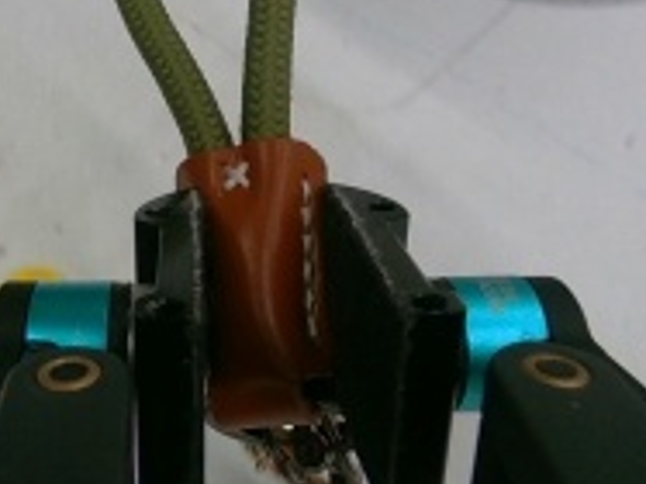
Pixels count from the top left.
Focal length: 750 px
Of the spot at pixel (454, 32) and the spot at pixel (240, 209), the camera is closer to the spot at pixel (240, 209).
The z-distance from the camera to the spot at pixel (468, 133) is 23.2 centimeters.
In camera coordinates, the spot at pixel (530, 402) has a depth of 7.0 centimeters.
The photo places the spot at pixel (561, 191) at a depth of 22.5 centimeters.
Relative to the camera, the spot at pixel (354, 375) sits at a depth of 9.2 centimeters.
In this image, the depth of the spot at pixel (36, 140) is roughly 22.2 centimeters.
Straight-line distance, the spot at pixel (468, 133) to the spot at pixel (354, 375): 15.3 centimeters.
